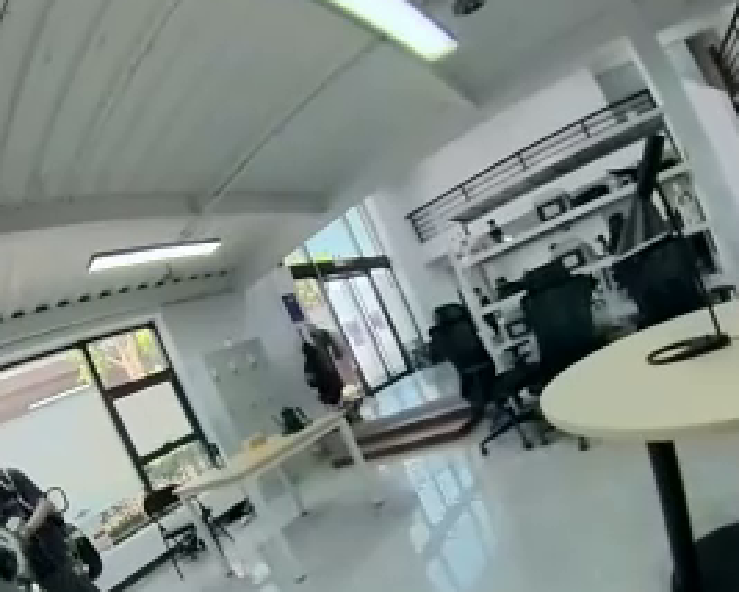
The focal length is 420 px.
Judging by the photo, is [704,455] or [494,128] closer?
[704,455]

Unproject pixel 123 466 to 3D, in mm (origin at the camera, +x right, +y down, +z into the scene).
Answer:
(-2716, 1685, 3894)

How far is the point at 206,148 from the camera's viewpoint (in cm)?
297.6

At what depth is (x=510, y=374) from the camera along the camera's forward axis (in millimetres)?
2811

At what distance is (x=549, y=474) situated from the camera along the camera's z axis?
6.795 feet

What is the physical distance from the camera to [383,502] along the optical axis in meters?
2.819

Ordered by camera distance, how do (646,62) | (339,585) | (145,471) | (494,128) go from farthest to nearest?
(494,128)
(145,471)
(646,62)
(339,585)

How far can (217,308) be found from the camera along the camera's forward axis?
5425 mm

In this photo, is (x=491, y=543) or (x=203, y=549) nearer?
(x=491, y=543)

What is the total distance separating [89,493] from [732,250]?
6147 millimetres

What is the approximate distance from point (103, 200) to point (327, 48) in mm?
1778

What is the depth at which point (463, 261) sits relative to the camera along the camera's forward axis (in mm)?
3486

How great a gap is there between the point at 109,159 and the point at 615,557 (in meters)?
3.404

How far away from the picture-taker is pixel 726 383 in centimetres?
58.2

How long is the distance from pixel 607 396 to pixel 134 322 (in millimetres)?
5008

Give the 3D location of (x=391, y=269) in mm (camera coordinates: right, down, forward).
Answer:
(337, -411, 6520)

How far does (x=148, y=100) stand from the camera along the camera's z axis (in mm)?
2264

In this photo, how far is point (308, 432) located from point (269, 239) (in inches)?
123.51

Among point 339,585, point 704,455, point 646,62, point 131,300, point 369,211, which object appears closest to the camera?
point 704,455

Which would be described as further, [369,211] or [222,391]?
[369,211]

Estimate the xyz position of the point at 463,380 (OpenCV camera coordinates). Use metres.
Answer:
(0.683, 0.595, 2.914)

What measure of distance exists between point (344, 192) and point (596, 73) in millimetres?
6283

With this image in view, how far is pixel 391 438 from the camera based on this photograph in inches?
165.38
